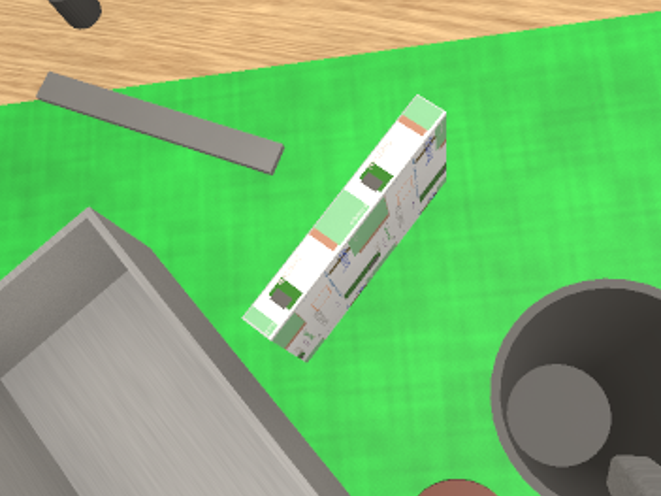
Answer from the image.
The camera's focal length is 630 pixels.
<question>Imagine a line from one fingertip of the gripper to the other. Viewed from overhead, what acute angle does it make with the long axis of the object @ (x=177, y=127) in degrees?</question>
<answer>roughly 20 deg</answer>
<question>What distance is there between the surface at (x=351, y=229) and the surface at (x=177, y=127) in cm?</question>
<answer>roughly 15 centimeters</answer>
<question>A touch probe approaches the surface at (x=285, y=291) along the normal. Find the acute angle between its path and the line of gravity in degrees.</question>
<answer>roughly 0 deg</answer>
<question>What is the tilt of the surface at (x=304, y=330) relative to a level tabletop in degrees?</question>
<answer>roughly 90 deg</answer>
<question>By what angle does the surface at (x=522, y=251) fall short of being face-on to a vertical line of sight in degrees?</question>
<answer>roughly 0 deg</answer>
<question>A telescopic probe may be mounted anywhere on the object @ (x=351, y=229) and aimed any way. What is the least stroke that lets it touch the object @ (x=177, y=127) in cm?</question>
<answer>roughly 6 centimeters</answer>
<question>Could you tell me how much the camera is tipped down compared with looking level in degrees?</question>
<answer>roughly 69 deg</answer>
